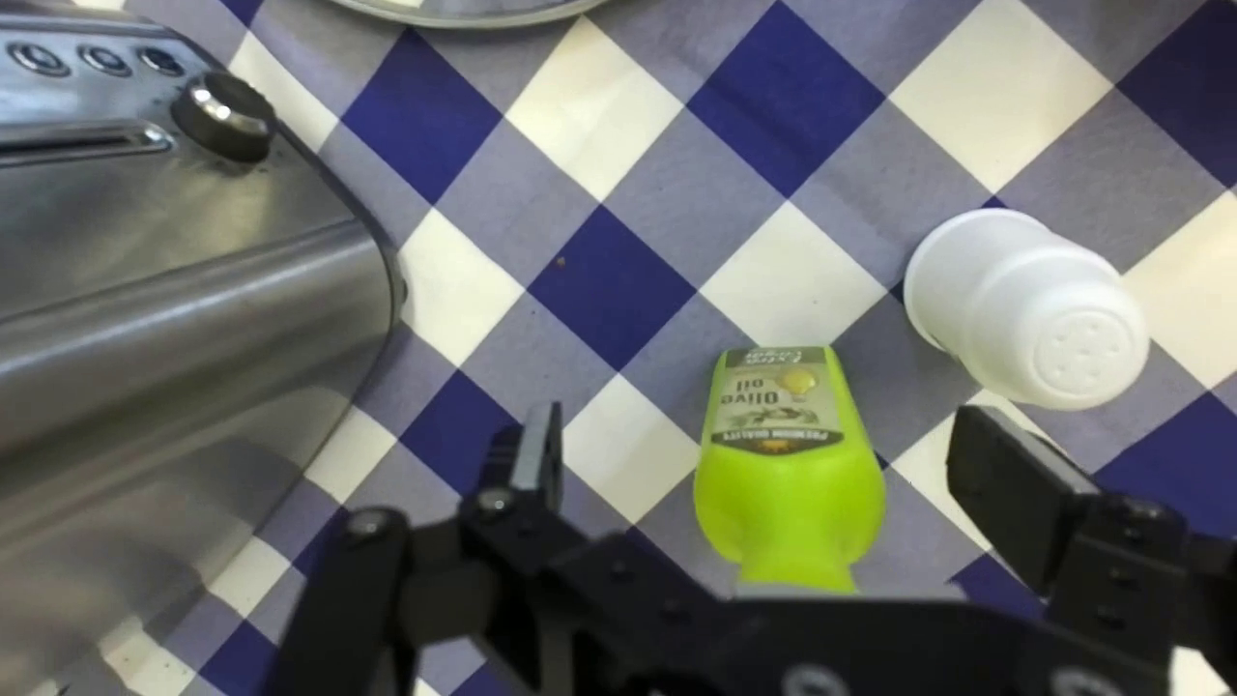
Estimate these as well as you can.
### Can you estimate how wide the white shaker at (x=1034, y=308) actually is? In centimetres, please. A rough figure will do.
4

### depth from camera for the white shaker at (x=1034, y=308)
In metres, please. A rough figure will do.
0.15

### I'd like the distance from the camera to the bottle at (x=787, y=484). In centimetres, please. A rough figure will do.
15

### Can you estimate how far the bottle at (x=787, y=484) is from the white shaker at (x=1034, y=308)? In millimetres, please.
66

